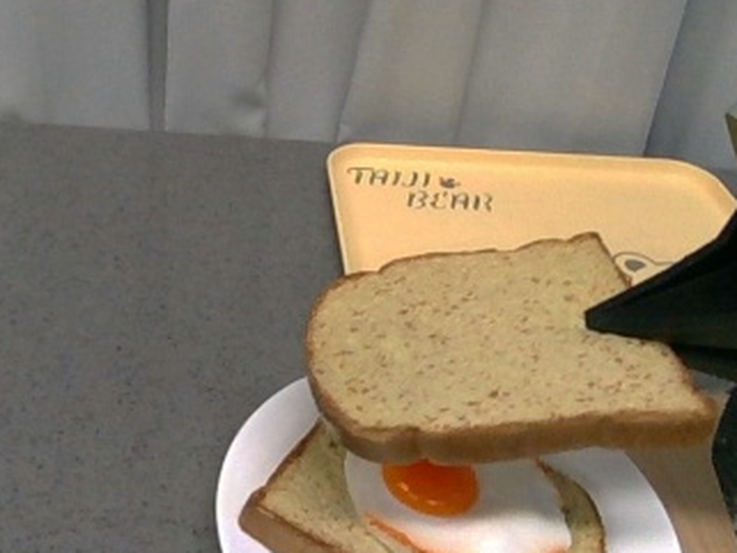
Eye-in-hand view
Between point (467, 528) and point (430, 159), the one more in the foreground is point (467, 528).
Seen from the camera, point (221, 352) lies at a depth of 52 cm.
In this image, the depth of point (226, 379) is roughly 50 cm.
The camera is separated from point (120, 388) by 48 cm.
The distance from the camera to point (216, 455) is 45 cm.
The range from the camera to point (363, 138) is 75 cm.
The segment joining point (120, 388) and point (216, 455) has a length of 7 cm.
